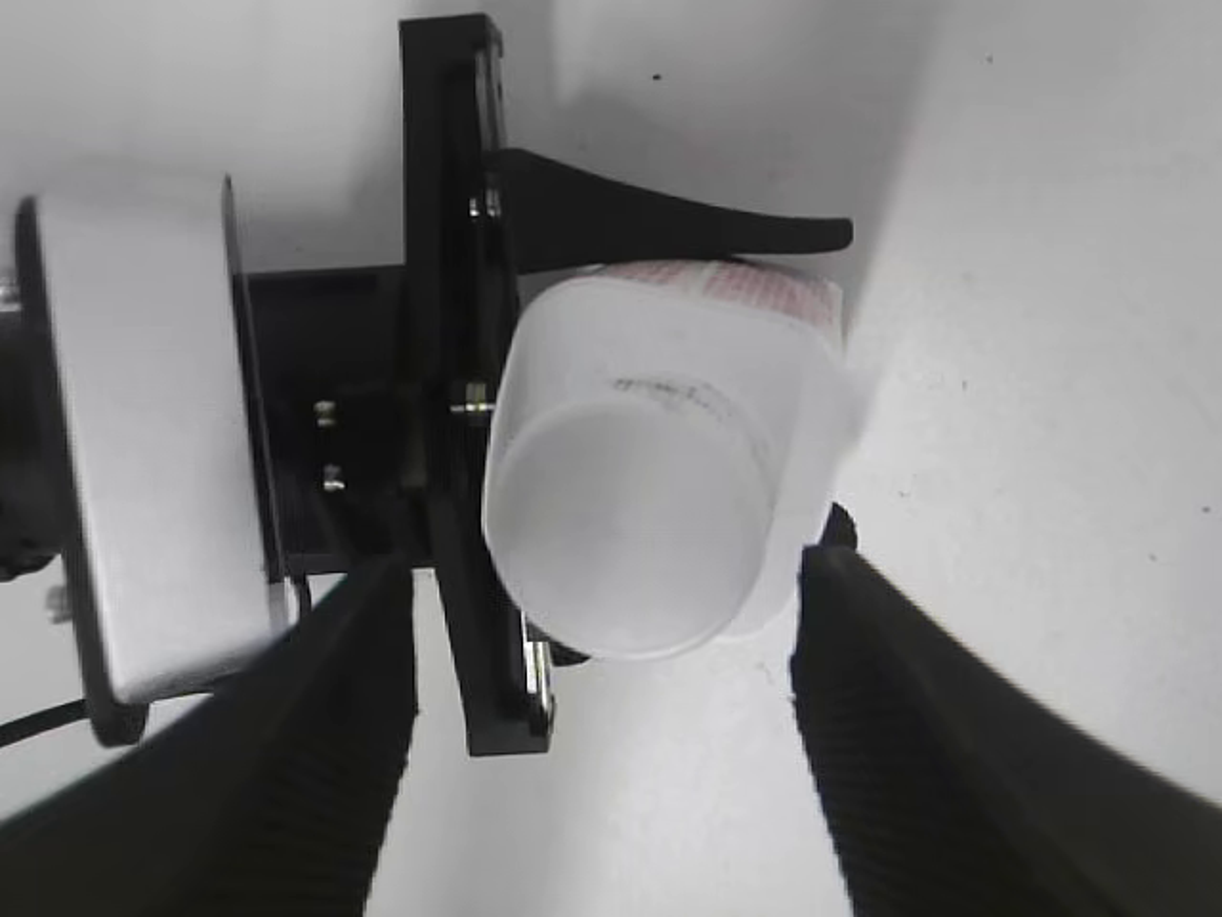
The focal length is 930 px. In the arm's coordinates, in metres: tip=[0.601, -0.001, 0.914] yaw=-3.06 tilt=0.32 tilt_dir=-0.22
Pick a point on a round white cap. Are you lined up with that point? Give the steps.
Round white cap: pixel (623, 526)
Where the gripper would land: (621, 593)
Offset right in the image ≈ 0.000 m
Offset up in the image ≈ 0.010 m
Image right, in the arm's axes = (cos(yaw), sin(yaw)) = (cos(-3.06), sin(-3.06)) = (-0.997, -0.082)
Image up, in the arm's axes = (-sin(yaw), cos(yaw)) = (0.082, -0.997)
Move = offset right * image right + offset up * image up = 0.000 * (-0.997, -0.082) + 0.010 * (0.082, -0.997) = (0.001, -0.010) m
Target = tip + move = (0.601, -0.001) + (0.001, -0.010) = (0.602, -0.011) m
Distance to move = sqrt(0.001^2 + (-0.010)^2) = 0.010 m
Lined up (within 0.02 m)? 0.010 < 0.02, so yes
